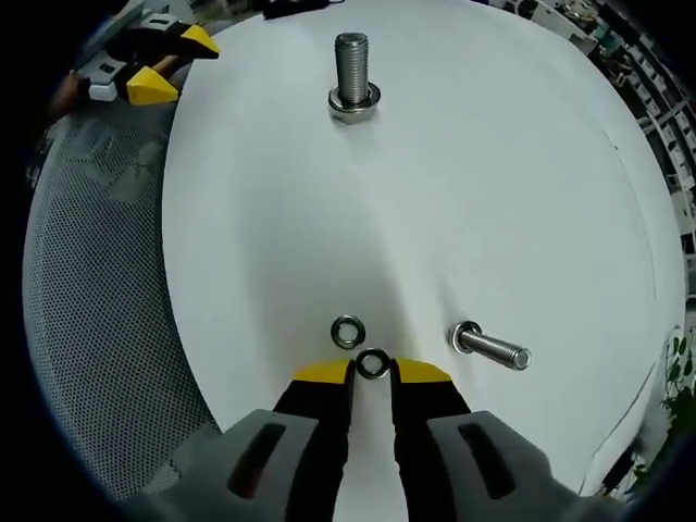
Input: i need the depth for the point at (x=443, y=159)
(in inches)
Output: 5.6
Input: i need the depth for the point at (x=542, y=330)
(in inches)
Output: 4.8
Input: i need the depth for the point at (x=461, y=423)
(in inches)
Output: 2.1
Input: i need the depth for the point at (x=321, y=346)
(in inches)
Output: 4.9
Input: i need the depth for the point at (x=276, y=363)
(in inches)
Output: 4.9
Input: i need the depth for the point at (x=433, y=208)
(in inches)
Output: 5.4
